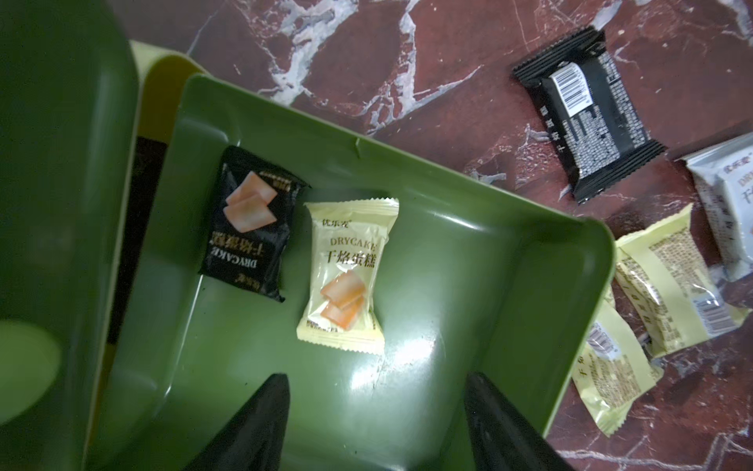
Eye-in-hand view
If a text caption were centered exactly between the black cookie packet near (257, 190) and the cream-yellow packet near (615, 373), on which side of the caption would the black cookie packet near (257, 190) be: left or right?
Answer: left
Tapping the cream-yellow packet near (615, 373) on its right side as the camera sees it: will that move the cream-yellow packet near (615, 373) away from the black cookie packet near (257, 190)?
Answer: no
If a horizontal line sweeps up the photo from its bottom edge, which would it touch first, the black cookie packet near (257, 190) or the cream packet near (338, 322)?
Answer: the cream packet
